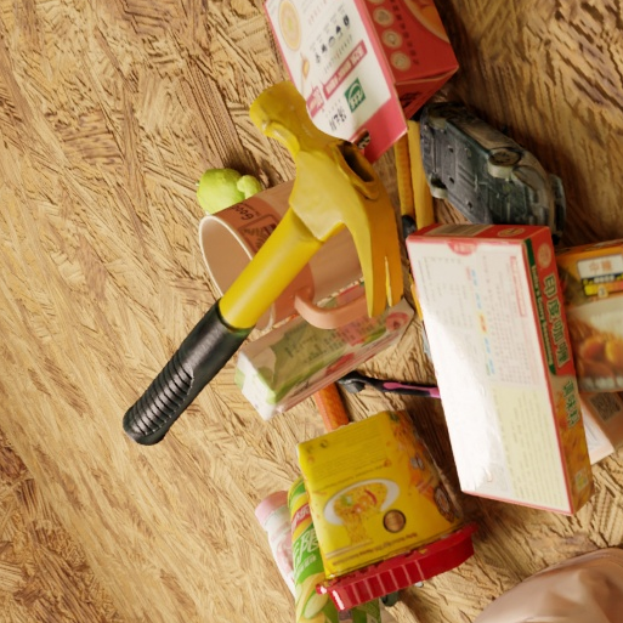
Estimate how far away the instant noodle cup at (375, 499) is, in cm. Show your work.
Opposite edges: (343, 425), (408, 587)
Real size parallel to the image plane: about 13.0 cm
Size in the image = sqrt((408 - 343)^2 + (587 - 425)^2) = 175 px
Focal length: about 1110 px
Depth = focal length * real size / size in the image = 1110 * 13.0 / 175 = 82.5 cm
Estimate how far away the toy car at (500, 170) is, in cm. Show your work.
Opposite edges: (416, 120), (565, 223)
Real size parallel to the image plane: about 9.9 cm
Size in the image = sqrt((565 - 416)^2 + (223 - 120)^2) = 181 px
Depth = focal length * real size / size in the image = 1110 * 9.9 / 181 = 60.7 cm
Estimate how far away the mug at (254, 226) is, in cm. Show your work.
Opposite edges: (212, 284), (350, 234)
Real size parallel to the image plane: about 9.7 cm
Size in the image = sqrt((350 - 212)^2 + (284 - 234)^2) = 147 px
Depth = focal length * real size / size in the image = 1110 * 9.7 / 147 = 73.2 cm
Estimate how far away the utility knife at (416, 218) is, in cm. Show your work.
Opposite edges: (395, 143), (419, 319)
Real size parallel to the image plane: about 11.4 cm
Size in the image = sqrt((419 - 395)^2 + (319 - 143)^2) = 178 px
Depth = focal length * real size / size in the image = 1110 * 11.4 / 178 = 71.1 cm
